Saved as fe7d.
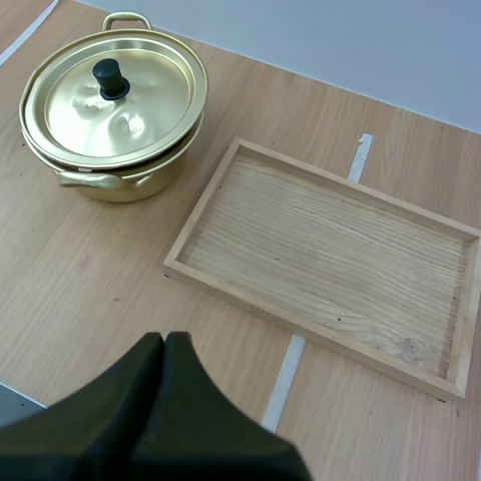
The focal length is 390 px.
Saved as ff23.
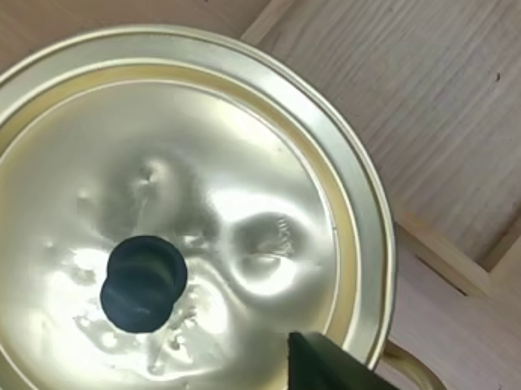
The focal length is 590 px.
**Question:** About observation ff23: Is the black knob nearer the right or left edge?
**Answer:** left

